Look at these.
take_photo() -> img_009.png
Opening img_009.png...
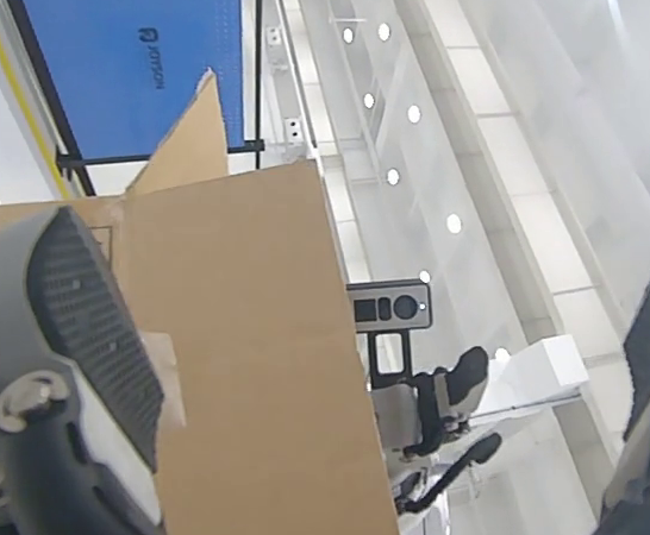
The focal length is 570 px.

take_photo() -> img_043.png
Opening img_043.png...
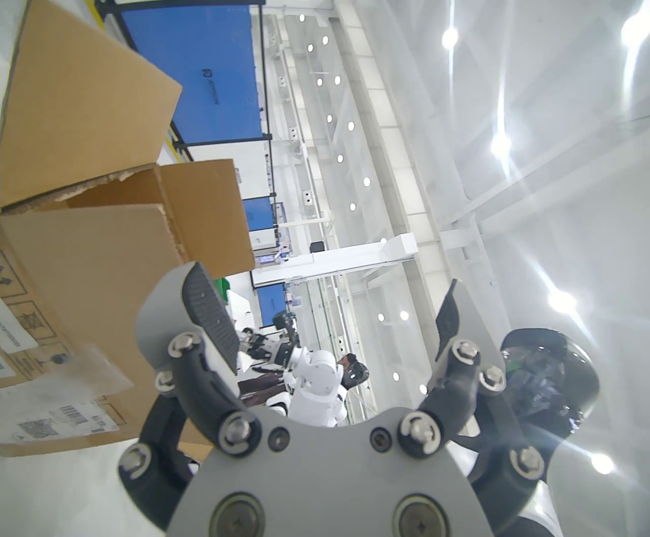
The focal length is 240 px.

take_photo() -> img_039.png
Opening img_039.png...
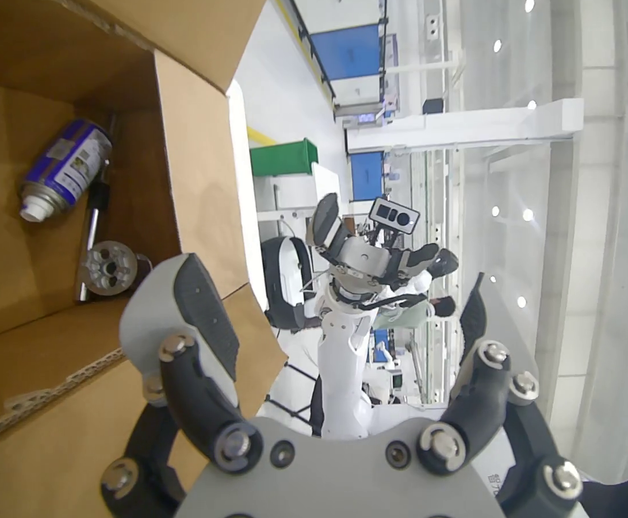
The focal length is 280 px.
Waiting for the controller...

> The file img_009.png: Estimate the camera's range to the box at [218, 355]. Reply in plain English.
The box at [218, 355] has a depth from the camera of 0.31 m.
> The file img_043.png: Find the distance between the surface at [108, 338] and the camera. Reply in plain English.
The z-distance from the camera to the surface at [108, 338] is 0.17 m.
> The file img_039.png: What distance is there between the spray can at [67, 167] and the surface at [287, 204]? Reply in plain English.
A straight line from the spray can at [67, 167] to the surface at [287, 204] would be 2.56 m long.
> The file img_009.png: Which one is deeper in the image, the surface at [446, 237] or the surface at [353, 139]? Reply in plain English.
Looking at the surface at [353, 139] and the surface at [446, 237], the one further back is the surface at [353, 139].
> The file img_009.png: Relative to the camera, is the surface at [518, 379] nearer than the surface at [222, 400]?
no
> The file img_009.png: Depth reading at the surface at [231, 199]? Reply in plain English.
Along the camera's viewing axis, the surface at [231, 199] is 0.35 m out.
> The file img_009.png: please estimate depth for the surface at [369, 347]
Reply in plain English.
The camera depth at the surface at [369, 347] is 0.42 m.
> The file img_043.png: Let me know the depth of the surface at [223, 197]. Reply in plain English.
The depth of the surface at [223, 197] is 0.47 m.
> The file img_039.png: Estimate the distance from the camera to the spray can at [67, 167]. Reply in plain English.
Relative to the camera, the spray can at [67, 167] sits at a depth of 0.27 m.
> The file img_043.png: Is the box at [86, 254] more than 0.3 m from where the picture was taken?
no
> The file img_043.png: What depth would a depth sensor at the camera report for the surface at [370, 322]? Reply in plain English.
The camera sees the surface at [370, 322] at a depth of 7.04 m.
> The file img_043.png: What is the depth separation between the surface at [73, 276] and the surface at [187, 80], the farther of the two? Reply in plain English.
From the camera, the surface at [187, 80] is more distant than the surface at [73, 276] by 1.97 m.
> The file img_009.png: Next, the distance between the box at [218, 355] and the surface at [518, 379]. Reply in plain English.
In the real scene, the box at [218, 355] and the surface at [518, 379] are separated by 8.43 m, point to point.
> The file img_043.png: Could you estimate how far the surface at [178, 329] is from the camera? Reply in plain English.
The surface at [178, 329] has a depth from the camera of 0.08 m.
